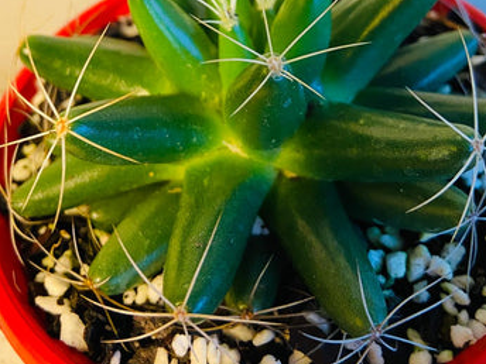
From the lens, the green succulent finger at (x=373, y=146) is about 0.18 meters away.
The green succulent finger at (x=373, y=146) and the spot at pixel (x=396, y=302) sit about 0.04 meters from each other.
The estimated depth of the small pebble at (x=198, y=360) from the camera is 0.19 meters.
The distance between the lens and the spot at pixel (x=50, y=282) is 0.20 meters.
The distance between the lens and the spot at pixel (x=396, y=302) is 0.20 meters.
